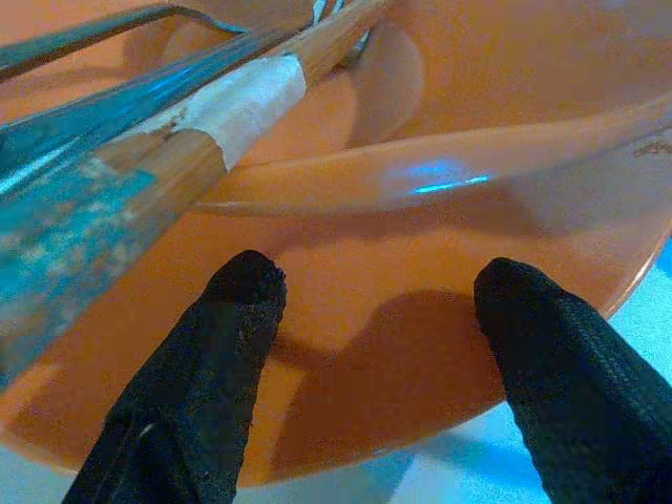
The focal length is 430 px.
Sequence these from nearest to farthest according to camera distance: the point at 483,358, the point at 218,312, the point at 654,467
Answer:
the point at 654,467 → the point at 218,312 → the point at 483,358

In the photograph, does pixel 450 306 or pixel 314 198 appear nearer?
pixel 314 198

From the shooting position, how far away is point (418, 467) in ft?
0.33

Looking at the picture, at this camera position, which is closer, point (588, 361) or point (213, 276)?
point (588, 361)

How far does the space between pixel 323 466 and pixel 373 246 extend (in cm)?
5.5

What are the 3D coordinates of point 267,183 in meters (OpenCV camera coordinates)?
(-0.012, -0.011, 0.070)

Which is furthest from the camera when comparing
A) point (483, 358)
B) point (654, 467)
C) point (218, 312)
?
point (483, 358)

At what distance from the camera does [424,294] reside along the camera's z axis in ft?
0.35

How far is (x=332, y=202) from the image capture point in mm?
72

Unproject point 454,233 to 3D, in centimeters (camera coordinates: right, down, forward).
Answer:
(3.1, -0.5, 11.6)

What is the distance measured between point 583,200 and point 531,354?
56mm

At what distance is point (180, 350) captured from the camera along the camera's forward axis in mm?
65

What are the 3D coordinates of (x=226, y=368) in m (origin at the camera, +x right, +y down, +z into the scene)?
(-0.019, 0.019, 0.069)

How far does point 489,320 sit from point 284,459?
0.05 m

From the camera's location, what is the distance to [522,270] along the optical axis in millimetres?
85

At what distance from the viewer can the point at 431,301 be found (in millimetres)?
107

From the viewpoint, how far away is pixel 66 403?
9.2 cm

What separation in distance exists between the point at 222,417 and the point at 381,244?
6.4 cm

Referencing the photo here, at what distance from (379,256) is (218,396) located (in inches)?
2.35

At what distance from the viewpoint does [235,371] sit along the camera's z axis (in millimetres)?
72

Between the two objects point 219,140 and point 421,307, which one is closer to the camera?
point 219,140

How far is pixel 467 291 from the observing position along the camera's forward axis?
108 mm

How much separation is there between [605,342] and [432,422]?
0.04 meters
